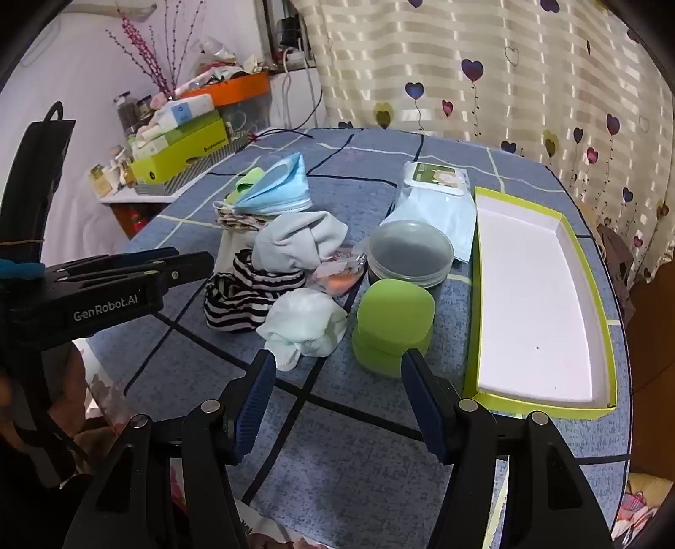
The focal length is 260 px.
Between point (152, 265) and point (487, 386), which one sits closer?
point (152, 265)

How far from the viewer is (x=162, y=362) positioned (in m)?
0.21

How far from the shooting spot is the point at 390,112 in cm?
55.0

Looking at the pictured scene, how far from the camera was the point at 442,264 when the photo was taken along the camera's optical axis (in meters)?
0.18

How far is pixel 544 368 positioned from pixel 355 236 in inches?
9.72

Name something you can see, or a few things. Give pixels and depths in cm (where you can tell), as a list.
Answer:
- small plastic packet (342, 275)
- wipes pack (435, 182): 23.6 cm
- lidded plastic tub (409, 254): 19.6 cm
- white cloth (304, 325): 17.9 cm
- pale grey sock (295, 245): 20.3 cm
- green sponge (395, 330): 15.1 cm

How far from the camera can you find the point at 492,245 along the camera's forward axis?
0.884 feet

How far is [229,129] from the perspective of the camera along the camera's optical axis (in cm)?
65.9

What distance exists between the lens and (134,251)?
1.136 ft

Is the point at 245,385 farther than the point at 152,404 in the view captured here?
No

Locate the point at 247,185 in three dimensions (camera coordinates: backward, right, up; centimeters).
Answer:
(-27.4, -10.4, 11.8)

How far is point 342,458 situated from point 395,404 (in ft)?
0.18

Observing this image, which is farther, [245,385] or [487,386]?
[487,386]

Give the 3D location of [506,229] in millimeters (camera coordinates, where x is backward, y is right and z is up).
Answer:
(-288, 227, 78)

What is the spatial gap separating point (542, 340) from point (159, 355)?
377 mm

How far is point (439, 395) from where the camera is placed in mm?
79

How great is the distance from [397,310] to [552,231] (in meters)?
0.32

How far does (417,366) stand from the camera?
9.5 cm
